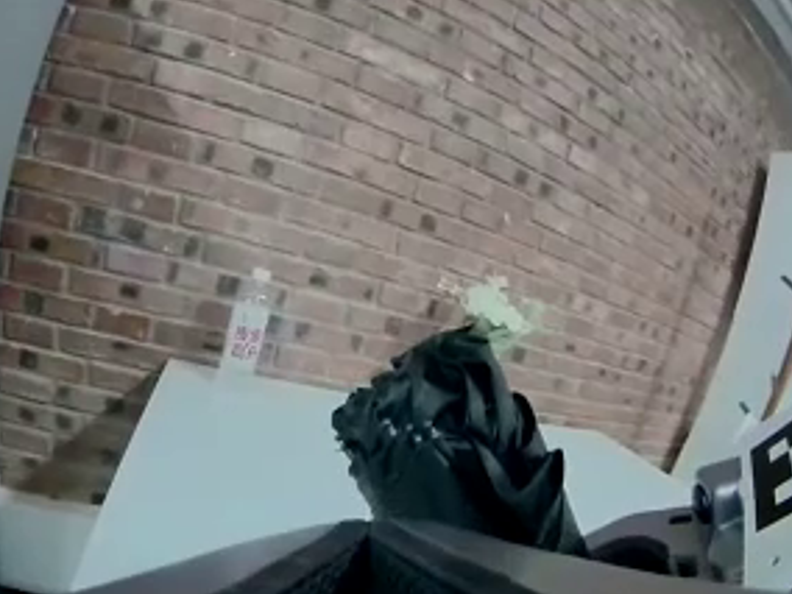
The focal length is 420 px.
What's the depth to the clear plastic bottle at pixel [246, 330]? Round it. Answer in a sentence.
In this image, the depth of the clear plastic bottle at pixel [246, 330] is roughly 27 inches.

